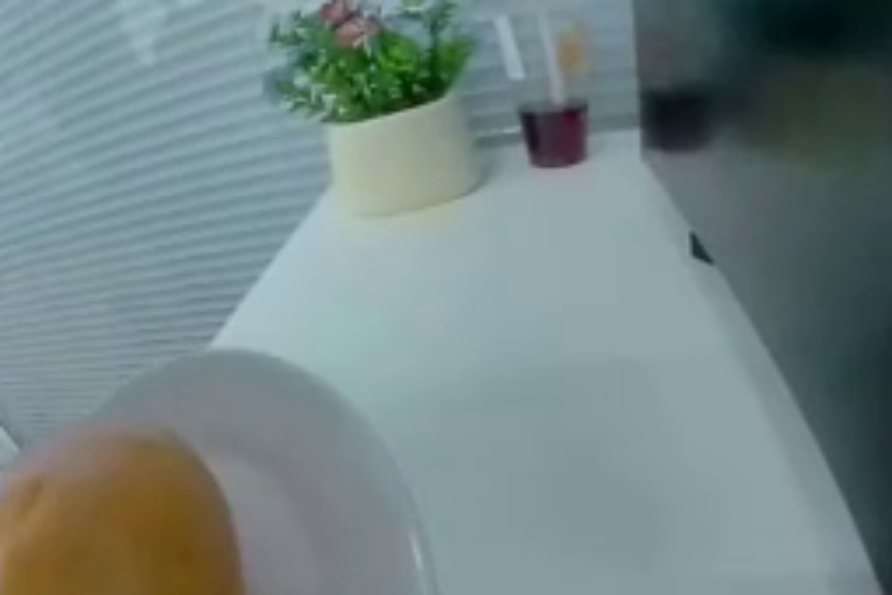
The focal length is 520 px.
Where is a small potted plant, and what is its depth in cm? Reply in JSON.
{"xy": [369, 75], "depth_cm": 37.4}
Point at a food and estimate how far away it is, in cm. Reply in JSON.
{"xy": [33, 589], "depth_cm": 9.5}
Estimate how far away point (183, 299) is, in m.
0.733
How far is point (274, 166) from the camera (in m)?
0.587
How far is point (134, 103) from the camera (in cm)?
56.0
